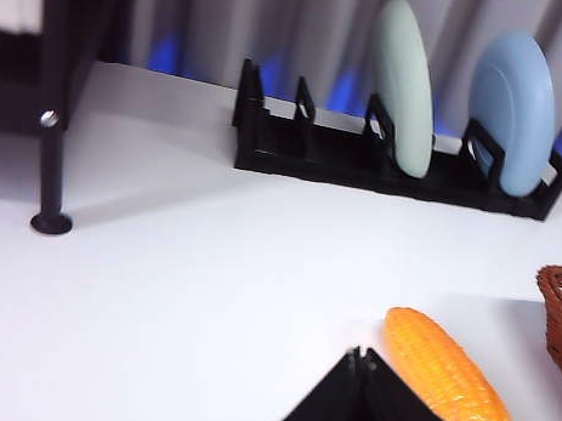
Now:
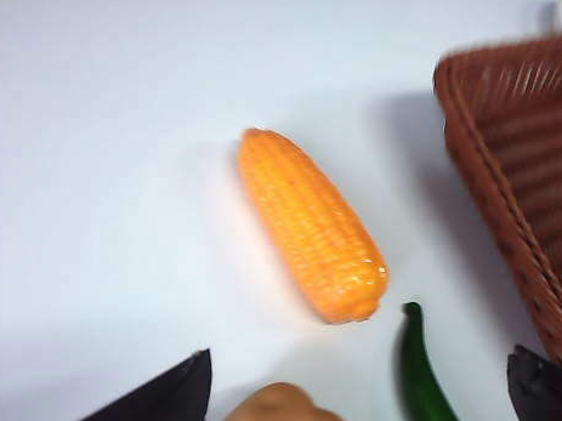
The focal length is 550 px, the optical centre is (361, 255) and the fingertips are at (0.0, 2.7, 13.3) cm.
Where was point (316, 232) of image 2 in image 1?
[445, 377]
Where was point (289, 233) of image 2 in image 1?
[422, 379]
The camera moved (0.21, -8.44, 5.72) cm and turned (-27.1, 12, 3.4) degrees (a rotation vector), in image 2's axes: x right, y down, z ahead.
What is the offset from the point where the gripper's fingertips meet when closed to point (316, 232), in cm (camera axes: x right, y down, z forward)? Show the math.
Same point in image 1: (445, 377)
Lens distortion: small
Corrected for the turn = (445, 377) rotated by (27.1, -12, -3.4) degrees = (326, 109)
Parallax in y = 109 - 232 = -123 px
Pixels from centre = 109 - 255 = -146 px
Depth = (focal length × move down - pixels from centre × move ahead) / parallax = (550 × (-8.44) - (-146) × 5.72) / (-123) = (-4642 - (-835.12)) / (-123) = -3806.88 / (-123) = 31.0 cm
Right of the camera = (x - centre x) × depth / focal length = (316 - 361) × 31.0 / 550 = -2.5 cm
Down from the camera = (y - centre y) × depth / focal length = (232 - 255) × 31.0 / 550 = -1.3 cm
Offset = (right, down, depth) - fingertips = (-2.5, -1.3, 31.0) - (0.0, 2.7, 13.3) = (-2.5, -4.0, 17.7) cm
Between the fingers? no
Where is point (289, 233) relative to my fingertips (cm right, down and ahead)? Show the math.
Same point in image 1: (422, 379)
Lens distortion: small
Corrected for the turn = (422, 379) rotated by (27.1, -12, -3.4) degrees = (304, 113)
Parallax in y = 113 - 233 = -120 px
Pixels from centre = 113 - 255 = -142 px
Depth = (focal length × move down - pixels from centre × move ahead) / parallax = (550 × (-8.44) - (-142) × 5.72) / (-120) = (-4642 - (-812.24)) / (-120) = -3829.76 / (-120) = 31.9 cm
Right of the camera = (x - centre x) × depth / focal length = (289 - 361) × 31.9 / 550 = -4.2 cm
Down from the camera = (y - centre y) × depth / focal length = (233 - 255) × 31.9 / 550 = -1.3 cm
Offset = (right, down, depth) - fingertips = (-4.2, -1.3, 31.9) - (0.0, 2.7, 13.3) = (-4.2, -4.0, 18.6) cm
Between the fingers? no
